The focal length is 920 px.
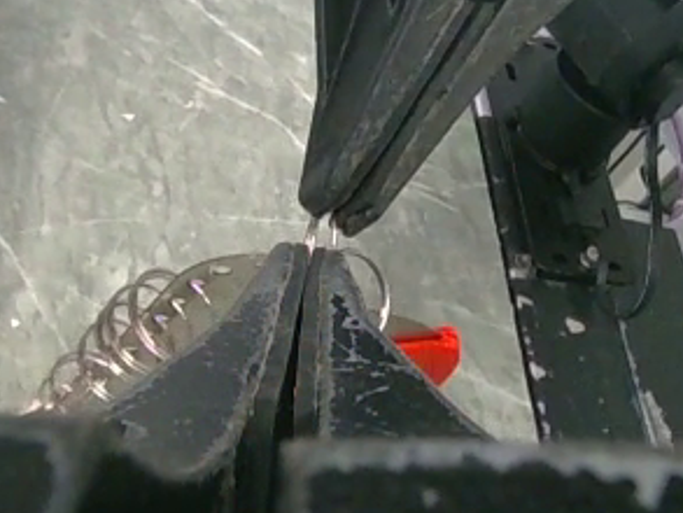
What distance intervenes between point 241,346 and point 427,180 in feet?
1.428

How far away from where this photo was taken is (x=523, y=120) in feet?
1.821

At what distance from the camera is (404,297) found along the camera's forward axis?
478 millimetres

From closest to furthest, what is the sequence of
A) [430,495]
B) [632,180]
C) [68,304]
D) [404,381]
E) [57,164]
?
[430,495] < [404,381] < [68,304] < [57,164] < [632,180]

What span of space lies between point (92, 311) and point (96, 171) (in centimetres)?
7.9

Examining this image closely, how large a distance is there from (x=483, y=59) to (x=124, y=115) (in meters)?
0.351

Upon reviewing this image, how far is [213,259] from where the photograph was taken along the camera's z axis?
1.466 feet

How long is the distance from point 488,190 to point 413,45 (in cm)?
38.7

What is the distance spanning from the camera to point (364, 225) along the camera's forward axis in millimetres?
173

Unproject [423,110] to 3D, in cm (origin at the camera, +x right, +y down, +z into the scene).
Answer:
(1.5, -2.7, 16.5)

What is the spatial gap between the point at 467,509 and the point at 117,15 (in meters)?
0.527

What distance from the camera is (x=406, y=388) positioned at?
90 millimetres

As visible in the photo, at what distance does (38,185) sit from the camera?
0.442 meters

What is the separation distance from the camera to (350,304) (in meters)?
0.115

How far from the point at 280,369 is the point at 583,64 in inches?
16.48

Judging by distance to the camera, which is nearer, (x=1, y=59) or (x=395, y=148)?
(x=395, y=148)

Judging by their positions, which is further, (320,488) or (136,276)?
(136,276)

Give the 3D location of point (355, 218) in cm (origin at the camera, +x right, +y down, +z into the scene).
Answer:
(0.3, -0.8, 17.3)

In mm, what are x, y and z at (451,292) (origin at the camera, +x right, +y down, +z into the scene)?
(58, 18, 490)

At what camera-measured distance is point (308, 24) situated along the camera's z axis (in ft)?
1.869

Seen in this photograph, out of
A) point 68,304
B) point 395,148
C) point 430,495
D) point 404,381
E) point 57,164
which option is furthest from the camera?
point 57,164

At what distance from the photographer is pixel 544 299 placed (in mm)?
506

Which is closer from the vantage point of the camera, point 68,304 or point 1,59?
point 68,304
